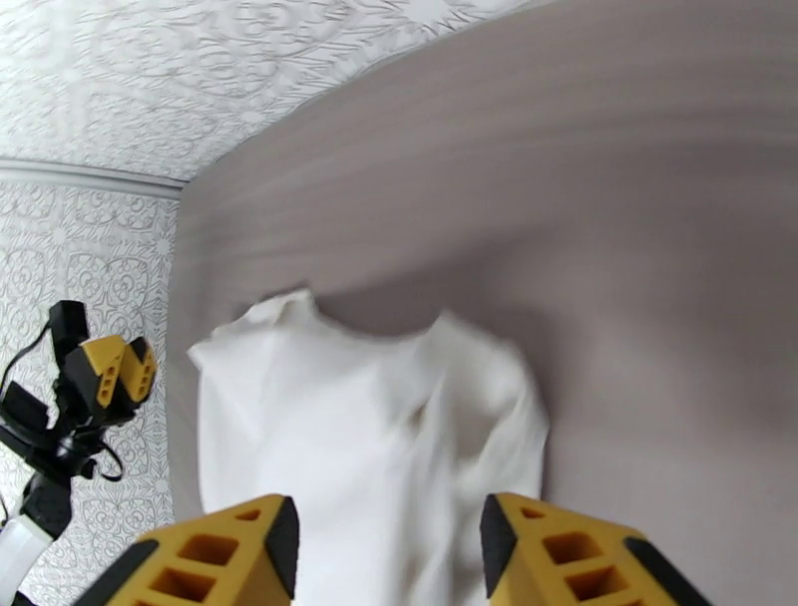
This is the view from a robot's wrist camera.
sideways move needed to align with the white T-shirt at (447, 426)? 0.7 in right
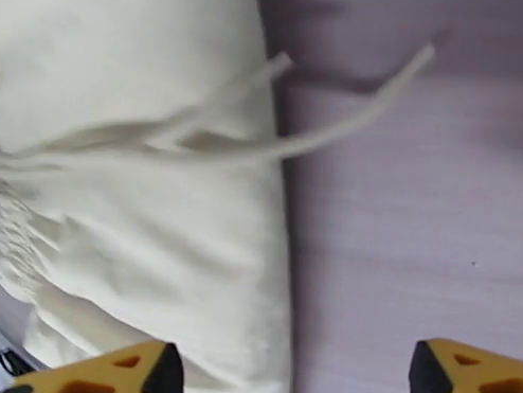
sideways move needed to align with the drawstring at (228, 150)? 1.0 in left
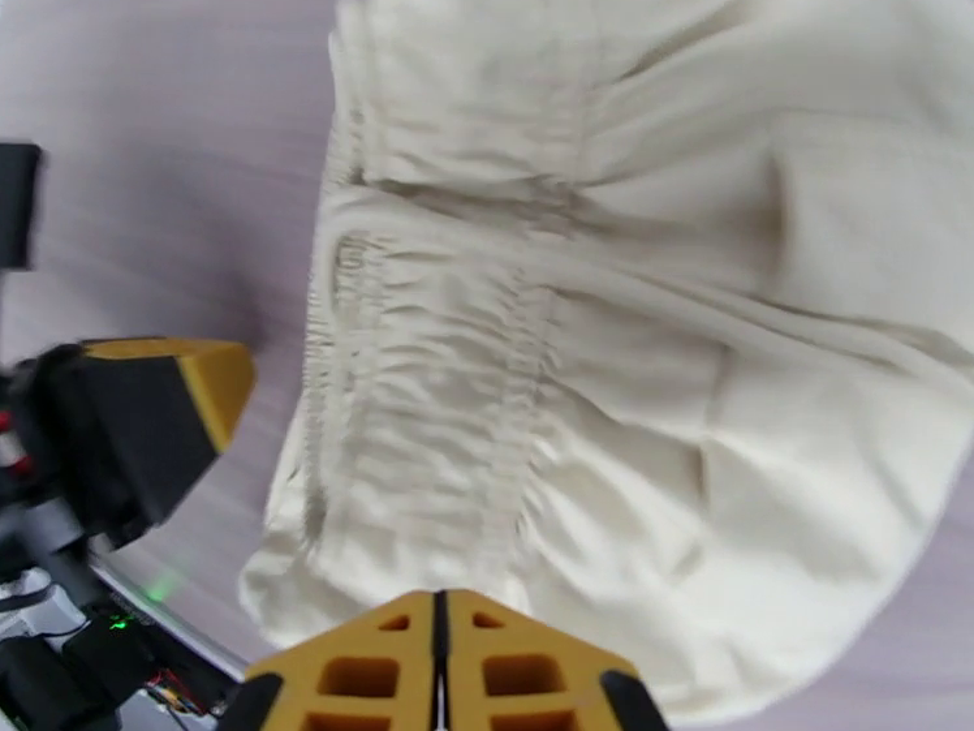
sideways move needed to align with the beige garment at (640, 361)? 1.9 in right
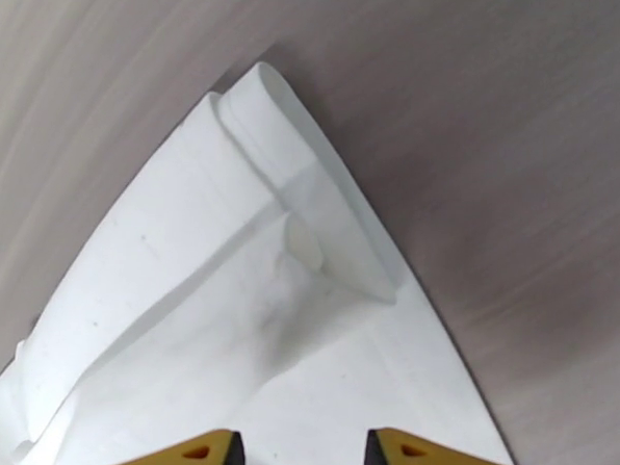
sideways move needed to align with the white cloth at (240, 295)? 1.1 in left
